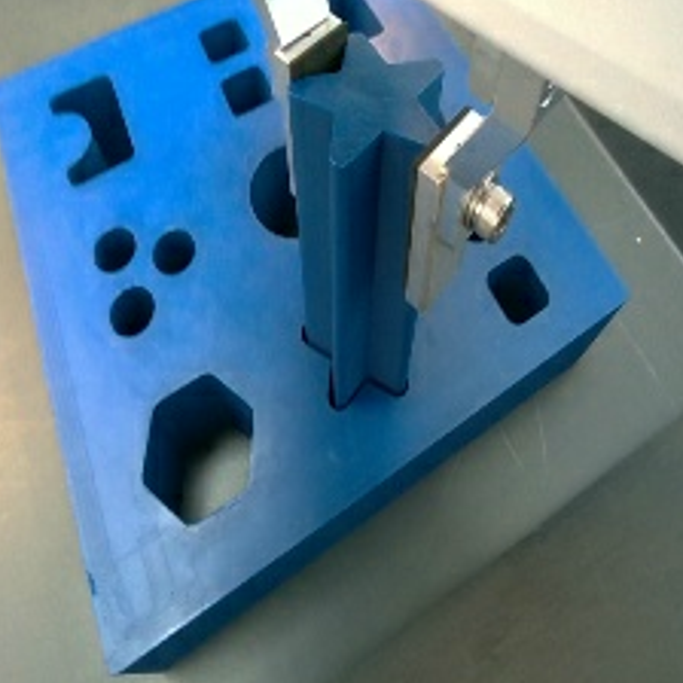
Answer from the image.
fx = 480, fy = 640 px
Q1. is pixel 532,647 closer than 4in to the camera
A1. no

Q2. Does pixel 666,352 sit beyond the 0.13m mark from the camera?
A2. yes

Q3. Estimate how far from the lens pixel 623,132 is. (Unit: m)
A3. 0.286m

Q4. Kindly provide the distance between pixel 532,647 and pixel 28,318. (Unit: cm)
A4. 26.9cm

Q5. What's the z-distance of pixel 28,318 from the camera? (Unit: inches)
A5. 9.9in

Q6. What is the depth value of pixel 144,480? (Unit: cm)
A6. 17.7cm

